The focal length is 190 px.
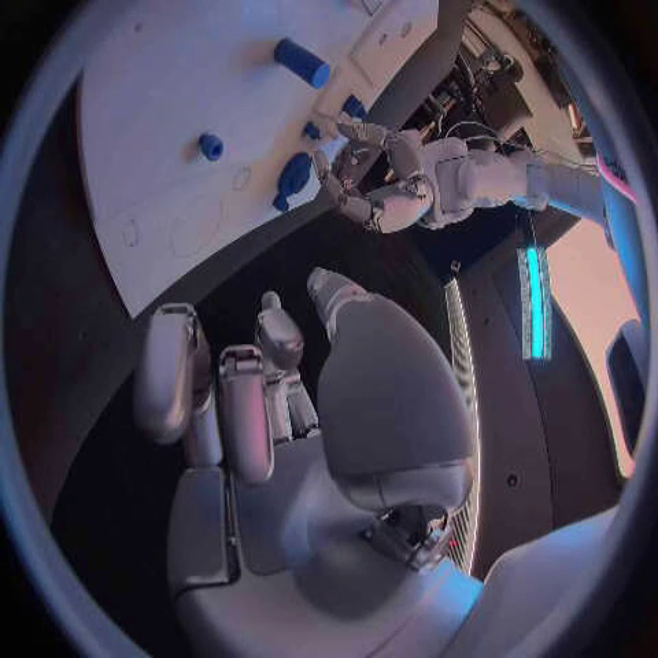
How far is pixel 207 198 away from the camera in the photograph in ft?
0.456

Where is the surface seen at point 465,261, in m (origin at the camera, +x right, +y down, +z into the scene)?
(2.079, -0.798, 2.175)

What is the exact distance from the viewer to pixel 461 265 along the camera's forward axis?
7.328 ft

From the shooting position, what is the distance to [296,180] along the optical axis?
0.230 meters

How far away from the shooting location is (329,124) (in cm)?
20.1

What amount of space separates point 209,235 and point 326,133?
0.205 metres

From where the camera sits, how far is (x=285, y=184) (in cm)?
22.5

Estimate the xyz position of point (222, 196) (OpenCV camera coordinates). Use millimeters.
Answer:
(-105, -110, 156)

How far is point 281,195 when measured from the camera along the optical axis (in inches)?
9.65

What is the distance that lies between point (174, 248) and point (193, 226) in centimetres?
2.6

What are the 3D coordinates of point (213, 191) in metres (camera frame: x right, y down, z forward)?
(-0.106, -0.106, 0.140)

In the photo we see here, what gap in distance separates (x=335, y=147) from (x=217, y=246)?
0.807 ft

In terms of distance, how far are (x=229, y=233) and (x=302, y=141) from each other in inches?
5.40

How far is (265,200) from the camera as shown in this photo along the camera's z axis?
0.766 feet

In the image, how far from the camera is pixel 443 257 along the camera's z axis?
2.279 meters

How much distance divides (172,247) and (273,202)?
165 mm

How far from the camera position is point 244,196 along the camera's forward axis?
188mm
